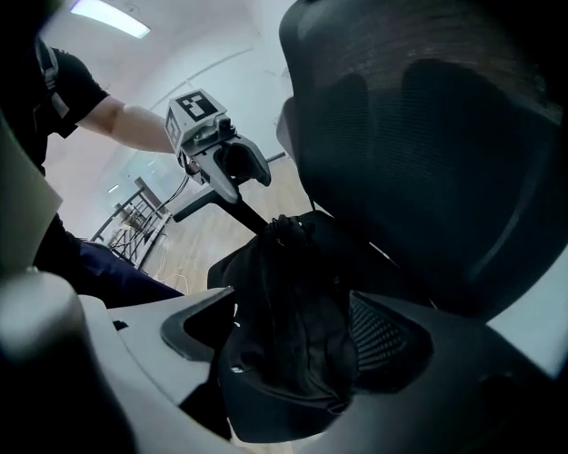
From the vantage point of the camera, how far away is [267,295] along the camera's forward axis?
233 millimetres

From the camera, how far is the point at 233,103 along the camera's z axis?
175.9 cm

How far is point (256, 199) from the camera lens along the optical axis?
1665mm

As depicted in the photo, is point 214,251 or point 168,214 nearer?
point 214,251

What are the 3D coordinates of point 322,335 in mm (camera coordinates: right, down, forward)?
(61, 177, 186)

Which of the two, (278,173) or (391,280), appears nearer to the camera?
(391,280)

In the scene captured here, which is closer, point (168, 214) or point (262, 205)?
point (262, 205)

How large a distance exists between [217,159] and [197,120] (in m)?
0.067

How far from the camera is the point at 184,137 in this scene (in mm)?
152

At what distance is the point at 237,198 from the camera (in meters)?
0.181

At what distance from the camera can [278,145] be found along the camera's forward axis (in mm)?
2346

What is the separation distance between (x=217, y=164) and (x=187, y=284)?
133.0 cm

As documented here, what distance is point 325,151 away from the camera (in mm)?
253

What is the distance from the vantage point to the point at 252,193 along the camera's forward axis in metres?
1.829

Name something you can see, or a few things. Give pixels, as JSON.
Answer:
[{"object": "bag", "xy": [286, 359]}]

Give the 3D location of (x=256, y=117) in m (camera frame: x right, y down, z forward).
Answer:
(-0.478, -1.877, 1.973)

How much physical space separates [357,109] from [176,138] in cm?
28.5

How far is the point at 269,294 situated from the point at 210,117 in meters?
0.311
